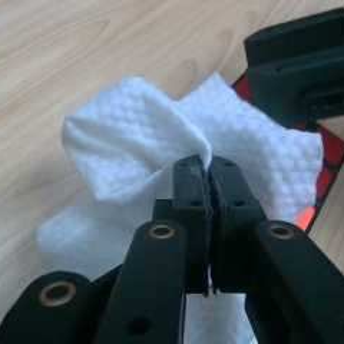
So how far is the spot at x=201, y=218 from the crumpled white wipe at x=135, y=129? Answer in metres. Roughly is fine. 0.04 m
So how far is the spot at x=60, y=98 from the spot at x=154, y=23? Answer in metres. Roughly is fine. 0.09 m
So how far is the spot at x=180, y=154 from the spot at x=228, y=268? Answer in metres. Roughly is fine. 0.04 m
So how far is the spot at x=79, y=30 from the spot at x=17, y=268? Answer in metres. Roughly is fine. 0.15 m
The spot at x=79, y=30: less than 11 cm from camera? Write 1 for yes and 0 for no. 0
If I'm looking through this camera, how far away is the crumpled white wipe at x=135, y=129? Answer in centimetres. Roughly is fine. 9 cm
